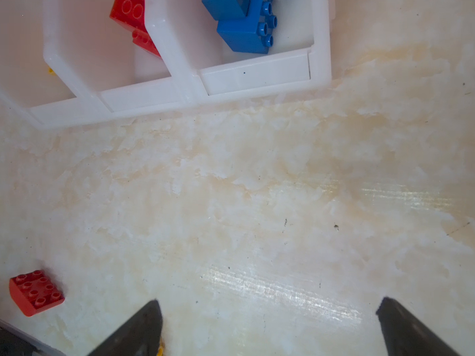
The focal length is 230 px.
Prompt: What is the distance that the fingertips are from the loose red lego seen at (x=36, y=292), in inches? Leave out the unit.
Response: 14.8

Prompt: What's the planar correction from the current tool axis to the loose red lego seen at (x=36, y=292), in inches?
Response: left: 12.0; down: 6.5

